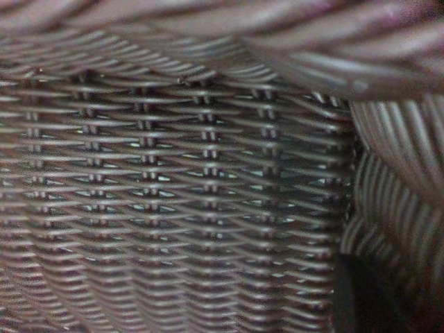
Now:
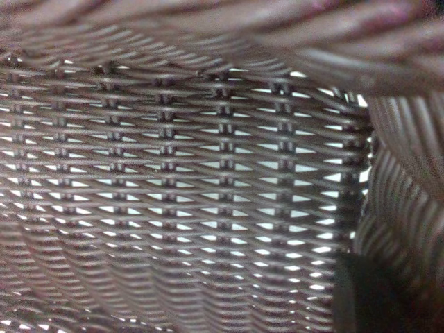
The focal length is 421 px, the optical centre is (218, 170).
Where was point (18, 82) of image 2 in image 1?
out of view
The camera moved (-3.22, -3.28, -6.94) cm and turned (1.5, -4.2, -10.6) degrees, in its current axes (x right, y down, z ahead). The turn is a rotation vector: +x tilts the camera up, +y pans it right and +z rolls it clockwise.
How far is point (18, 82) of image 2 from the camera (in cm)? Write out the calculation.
Match in image 1: out of view, so can't triangulate
Depth ≈ 17.5 cm
